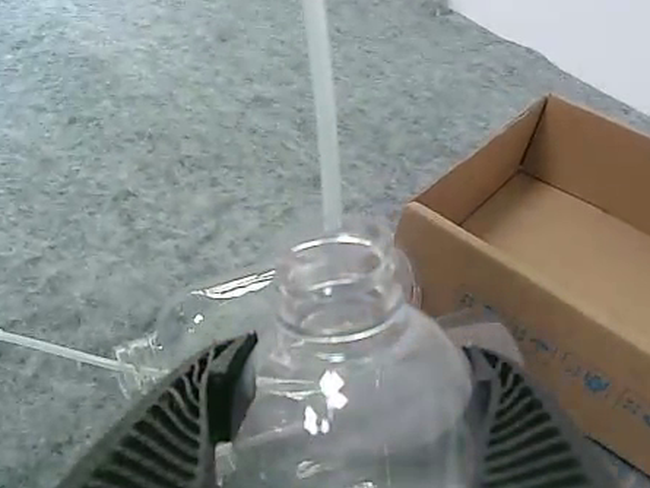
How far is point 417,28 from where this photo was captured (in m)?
0.516

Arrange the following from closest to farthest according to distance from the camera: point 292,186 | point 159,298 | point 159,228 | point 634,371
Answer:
point 634,371 < point 159,298 < point 159,228 < point 292,186

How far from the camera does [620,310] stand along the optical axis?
0.306m

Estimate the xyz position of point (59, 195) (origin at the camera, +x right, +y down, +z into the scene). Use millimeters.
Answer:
(-123, -23, 314)

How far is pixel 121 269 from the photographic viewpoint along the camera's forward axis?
28.4 centimetres

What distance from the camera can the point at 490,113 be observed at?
16.92 inches

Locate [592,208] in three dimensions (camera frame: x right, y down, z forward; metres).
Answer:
(0.151, -0.020, 0.363)

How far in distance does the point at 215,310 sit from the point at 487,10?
383 mm

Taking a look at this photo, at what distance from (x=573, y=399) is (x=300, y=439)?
16.8 centimetres

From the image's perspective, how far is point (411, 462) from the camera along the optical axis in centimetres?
11.0

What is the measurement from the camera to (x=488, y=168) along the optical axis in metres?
0.336

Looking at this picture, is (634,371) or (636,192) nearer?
(634,371)

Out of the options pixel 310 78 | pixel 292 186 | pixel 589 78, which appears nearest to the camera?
pixel 292 186

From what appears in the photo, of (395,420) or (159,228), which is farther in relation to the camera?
(159,228)

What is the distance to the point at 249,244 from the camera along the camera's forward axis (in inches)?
12.03

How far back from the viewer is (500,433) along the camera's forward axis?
0.099 m

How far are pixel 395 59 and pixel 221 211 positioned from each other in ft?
0.711

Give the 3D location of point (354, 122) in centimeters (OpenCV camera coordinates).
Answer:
(1.8, -7.4, 39.8)

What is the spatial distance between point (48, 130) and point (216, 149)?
85 mm

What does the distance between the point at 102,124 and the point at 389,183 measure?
15.7 centimetres

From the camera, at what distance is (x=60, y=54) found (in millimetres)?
409

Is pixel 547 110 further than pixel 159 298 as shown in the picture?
Yes

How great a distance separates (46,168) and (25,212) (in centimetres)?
3.4
